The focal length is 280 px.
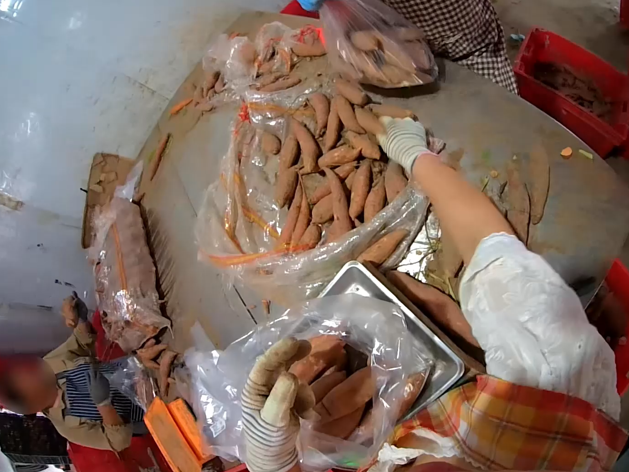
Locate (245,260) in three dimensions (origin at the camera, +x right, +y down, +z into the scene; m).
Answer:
(-0.153, 0.054, 0.604)

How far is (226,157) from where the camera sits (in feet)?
2.546

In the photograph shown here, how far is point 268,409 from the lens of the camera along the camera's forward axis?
226 millimetres

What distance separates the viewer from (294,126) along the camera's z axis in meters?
0.686

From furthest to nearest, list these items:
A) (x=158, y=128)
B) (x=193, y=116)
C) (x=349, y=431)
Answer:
1. (x=158, y=128)
2. (x=193, y=116)
3. (x=349, y=431)

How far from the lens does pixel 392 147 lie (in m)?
0.467

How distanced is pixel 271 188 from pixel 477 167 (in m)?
0.497

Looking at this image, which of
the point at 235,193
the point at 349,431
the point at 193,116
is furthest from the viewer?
the point at 193,116

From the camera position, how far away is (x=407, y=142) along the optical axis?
45.1cm

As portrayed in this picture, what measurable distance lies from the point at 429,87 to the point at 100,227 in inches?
47.62

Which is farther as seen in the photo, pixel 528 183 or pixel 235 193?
pixel 235 193

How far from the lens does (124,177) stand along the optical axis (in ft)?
4.424

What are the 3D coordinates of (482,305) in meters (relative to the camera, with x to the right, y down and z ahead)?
(0.167, 0.072, 0.237)

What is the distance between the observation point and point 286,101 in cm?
73.3

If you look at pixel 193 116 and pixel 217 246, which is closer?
pixel 217 246

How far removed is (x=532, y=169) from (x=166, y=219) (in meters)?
1.143

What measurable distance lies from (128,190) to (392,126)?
4.331 feet

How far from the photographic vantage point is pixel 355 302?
0.387 metres

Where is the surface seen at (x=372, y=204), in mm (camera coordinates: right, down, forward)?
(110, -59, 523)

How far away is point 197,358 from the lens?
71.8 cm

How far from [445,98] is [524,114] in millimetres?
183

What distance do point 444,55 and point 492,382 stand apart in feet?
2.215
